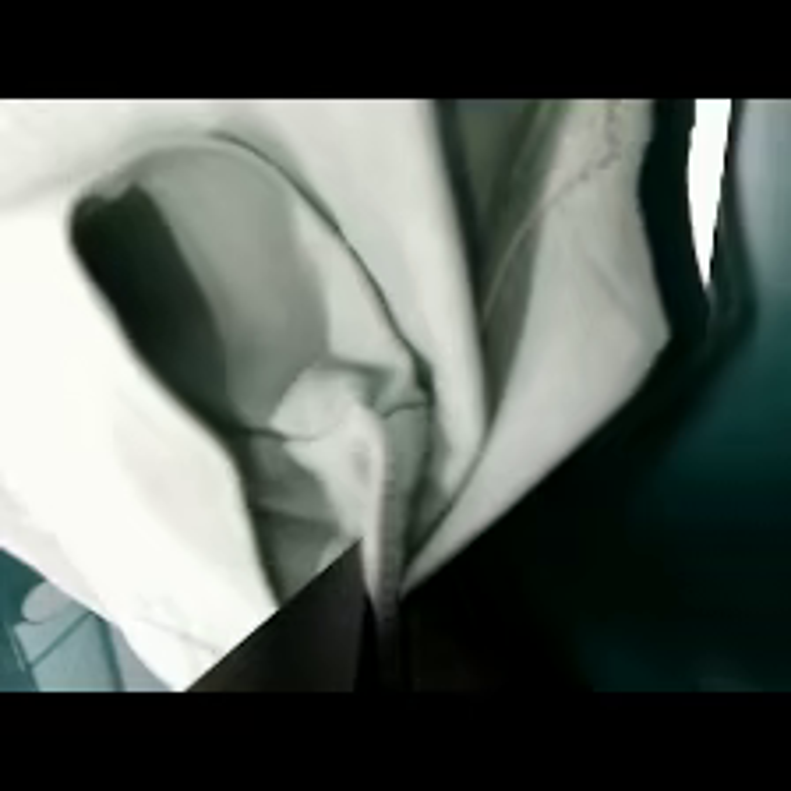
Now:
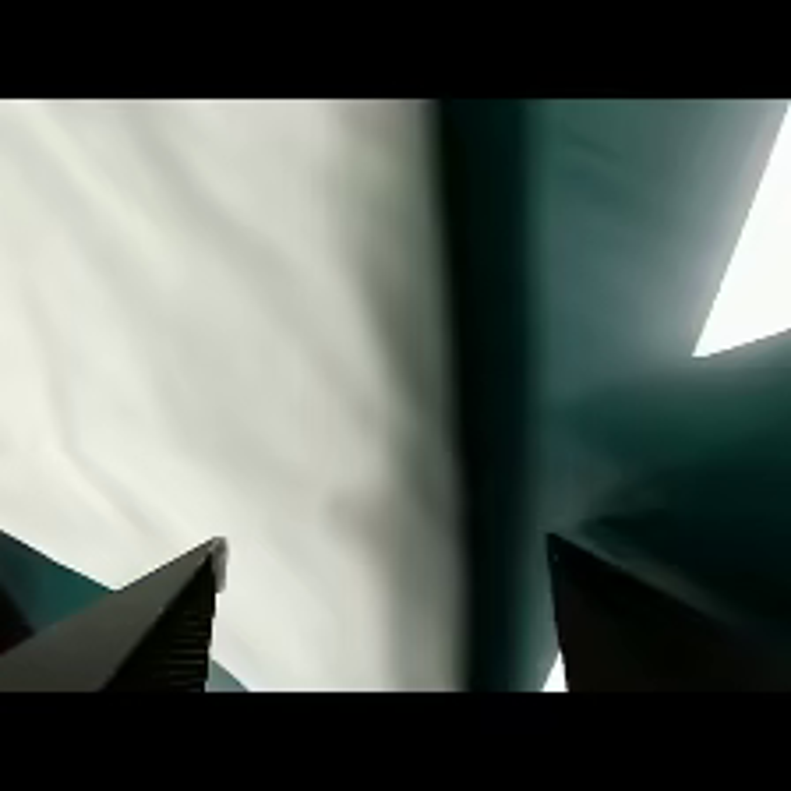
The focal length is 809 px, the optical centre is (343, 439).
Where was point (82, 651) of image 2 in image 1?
on the gripper
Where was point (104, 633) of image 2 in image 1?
on the gripper
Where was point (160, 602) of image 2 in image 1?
on the gripper
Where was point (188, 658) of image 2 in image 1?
on the gripper
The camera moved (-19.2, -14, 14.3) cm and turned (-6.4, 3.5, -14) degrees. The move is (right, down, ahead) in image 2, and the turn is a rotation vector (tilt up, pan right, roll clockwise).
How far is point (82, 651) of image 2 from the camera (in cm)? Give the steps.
In image 1: it moves with the camera, so can't triangulate
Estimated depth ≈ 11.3 cm
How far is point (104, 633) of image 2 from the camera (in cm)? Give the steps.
In image 1: it moves with the camera, so can't triangulate
Estimated depth ≈ 11.8 cm
